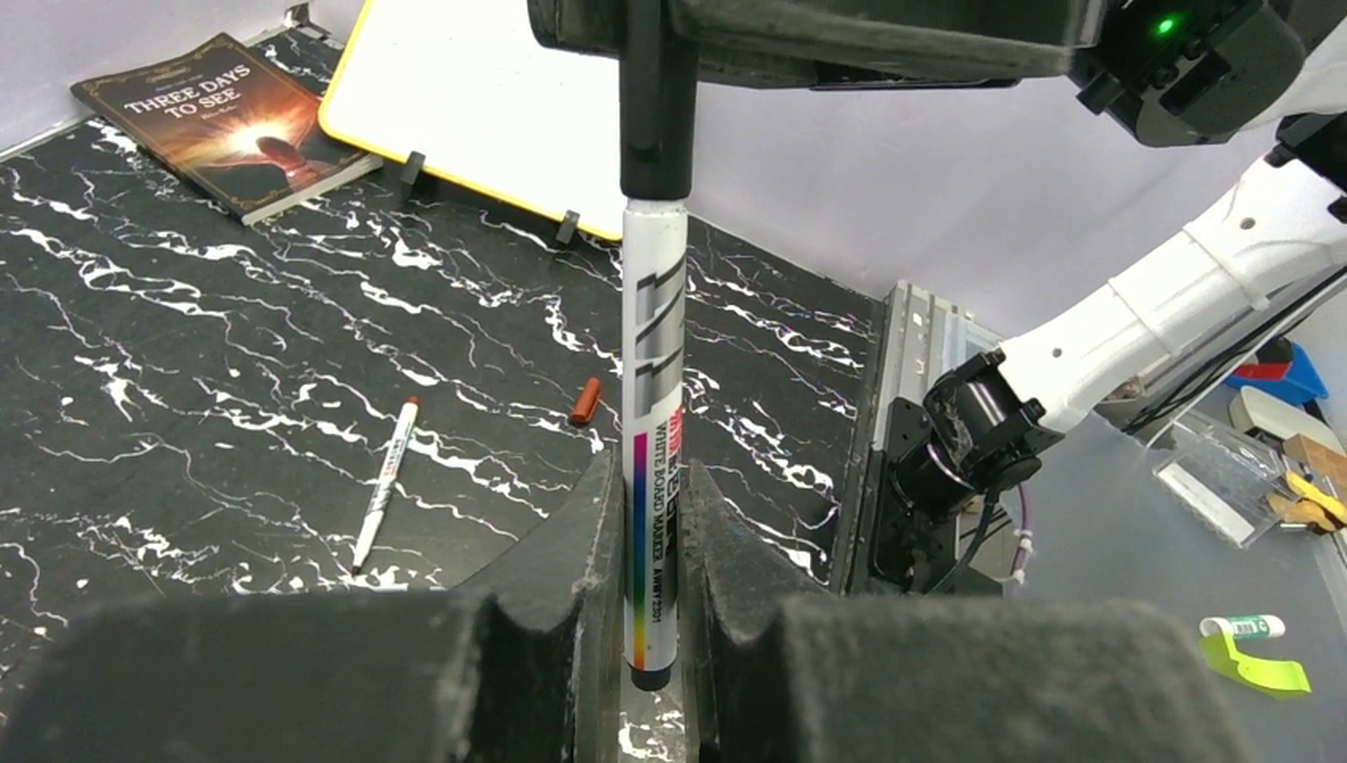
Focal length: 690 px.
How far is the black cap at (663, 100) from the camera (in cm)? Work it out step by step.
Real size ≈ 1.0 cm
Edges: (620, 100), (694, 100)
Apparent size = 694 - 620 = 74 px
Depth = focal length · real size / apparent size = 690 · 1.0 / 74 = 9.3 cm
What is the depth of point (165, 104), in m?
0.594
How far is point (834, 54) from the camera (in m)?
0.096
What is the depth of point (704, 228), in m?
0.741
